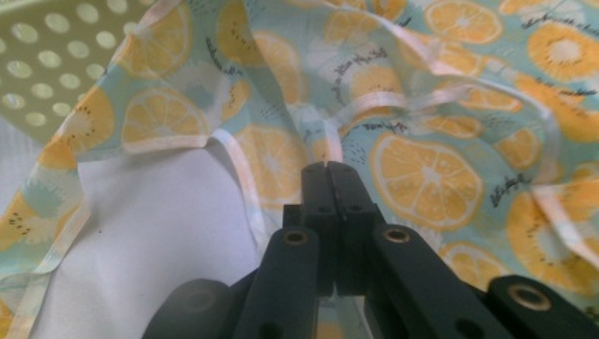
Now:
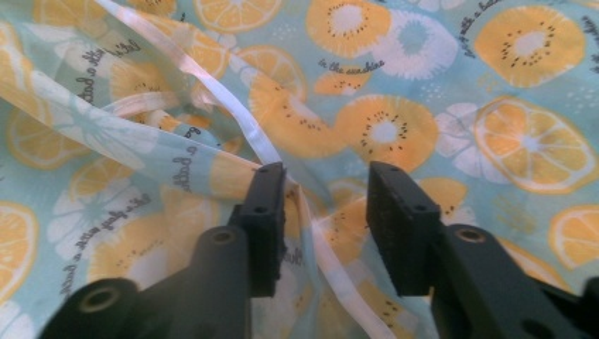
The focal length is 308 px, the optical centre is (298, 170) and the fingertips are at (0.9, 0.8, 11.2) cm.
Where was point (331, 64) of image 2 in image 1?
[546, 83]
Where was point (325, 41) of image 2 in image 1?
[543, 65]
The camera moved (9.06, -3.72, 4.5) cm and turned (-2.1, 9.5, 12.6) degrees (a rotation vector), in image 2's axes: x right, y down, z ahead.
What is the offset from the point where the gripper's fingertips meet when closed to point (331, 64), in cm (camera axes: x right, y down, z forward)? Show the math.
Match in image 1: (546, 83)
Lens distortion: small
With the camera's turn undone = (546, 83) rotated by (2.1, -9.5, -12.6) degrees = (451, 38)
Shift in x = 451 - 331 = 120 px
Pixels from centre = 451 - 298 = 153 px
Depth = (focal length * move right - pixels from centre * move ahead) / shift = (308 * 9.06 - 153 * 4.5) / 120 = (2790.48 - 688.5) / 120 = 2101.98 / 120 = 17.5 cm
Right of the camera = (x - centre x) * depth / focal length = (331 - 298) * 17.5 / 308 = 1.9 cm
Down from the camera = (y - centre y) * depth / focal length = (64 - 170) * 17.5 / 308 = -6.0 cm
Offset = (right, down, depth) - fingertips = (1.9, -6.0, 17.5) - (0.9, 0.8, 11.2) = (1.0, -6.8, 6.3) cm
Would closing now pinch that exact spot? no
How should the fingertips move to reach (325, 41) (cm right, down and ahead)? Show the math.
Match in image 1: (543, 65)
Lens distortion: small
With the camera's turn undone = (543, 65) rotated by (2.1, -9.5, -12.6) degrees = (446, 22)
Shift in x = 446 - 325 = 121 px
Pixels from centre = 446 - 298 = 148 px
Depth = (focal length * move right - pixels from centre * move ahead) / shift = (308 * 9.06 - 148 * 4.5) / 121 = (2790.48 - 666) / 121 = 2124.48 / 121 = 17.6 cm
Right of the camera = (x - centre x) * depth / focal length = (325 - 298) * 17.6 / 308 = 1.5 cm
Down from the camera = (y - centre y) * depth / focal length = (41 - 170) * 17.6 / 308 = -7.4 cm
Offset = (right, down, depth) - fingertips = (1.5, -7.4, 17.6) - (0.9, 0.8, 11.2) = (0.6, -8.2, 6.4) cm
Would closing now pinch that exact spot? no
